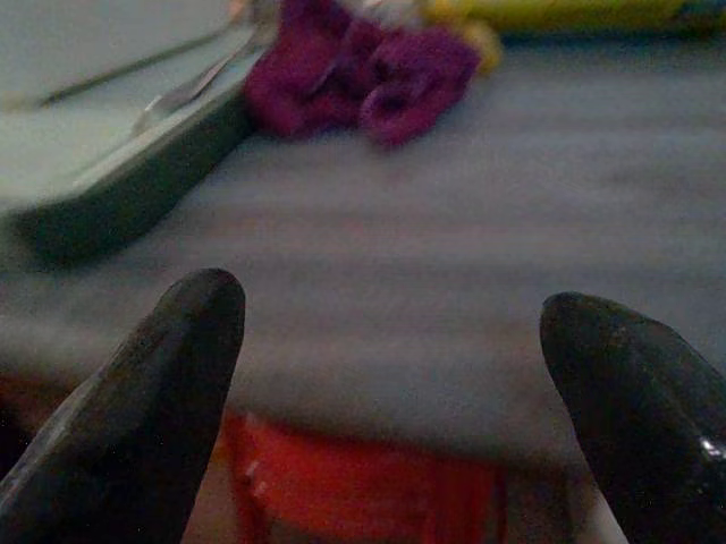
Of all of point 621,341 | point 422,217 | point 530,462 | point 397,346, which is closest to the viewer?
point 621,341

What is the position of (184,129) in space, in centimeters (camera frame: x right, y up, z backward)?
(-7.4, 5.7, -18.5)

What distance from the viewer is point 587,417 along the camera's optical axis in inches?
3.15

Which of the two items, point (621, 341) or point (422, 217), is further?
point (422, 217)

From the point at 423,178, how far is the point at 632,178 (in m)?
0.080

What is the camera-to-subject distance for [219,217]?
17.3 cm

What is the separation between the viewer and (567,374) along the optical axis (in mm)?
88

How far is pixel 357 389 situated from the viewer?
110mm

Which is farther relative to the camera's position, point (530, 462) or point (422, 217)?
point (422, 217)

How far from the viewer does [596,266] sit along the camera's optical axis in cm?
13.6

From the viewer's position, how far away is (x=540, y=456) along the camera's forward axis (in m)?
0.093

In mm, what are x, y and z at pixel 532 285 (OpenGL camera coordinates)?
(48, -4, -132)

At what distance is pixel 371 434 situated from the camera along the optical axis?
0.108m

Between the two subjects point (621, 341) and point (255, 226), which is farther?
point (255, 226)

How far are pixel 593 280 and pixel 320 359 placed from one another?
8.1 centimetres

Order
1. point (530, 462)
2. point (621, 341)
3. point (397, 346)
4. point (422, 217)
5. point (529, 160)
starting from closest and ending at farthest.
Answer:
point (621, 341), point (530, 462), point (397, 346), point (422, 217), point (529, 160)

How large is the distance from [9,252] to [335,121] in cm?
15.0

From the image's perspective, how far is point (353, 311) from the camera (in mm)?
129

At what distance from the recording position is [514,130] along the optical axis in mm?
218

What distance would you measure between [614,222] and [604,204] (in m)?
0.012

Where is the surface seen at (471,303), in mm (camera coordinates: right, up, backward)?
(29, -9, -128)

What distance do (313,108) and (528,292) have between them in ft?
0.497

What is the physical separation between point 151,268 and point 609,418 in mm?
135
